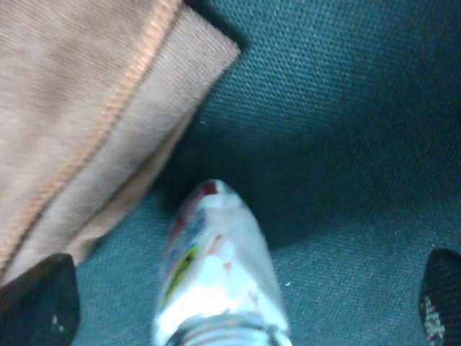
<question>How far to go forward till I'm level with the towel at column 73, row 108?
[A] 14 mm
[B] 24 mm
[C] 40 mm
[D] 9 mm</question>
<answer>B</answer>
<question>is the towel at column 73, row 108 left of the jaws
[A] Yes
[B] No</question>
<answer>A</answer>
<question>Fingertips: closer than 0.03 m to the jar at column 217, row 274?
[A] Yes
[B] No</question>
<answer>A</answer>
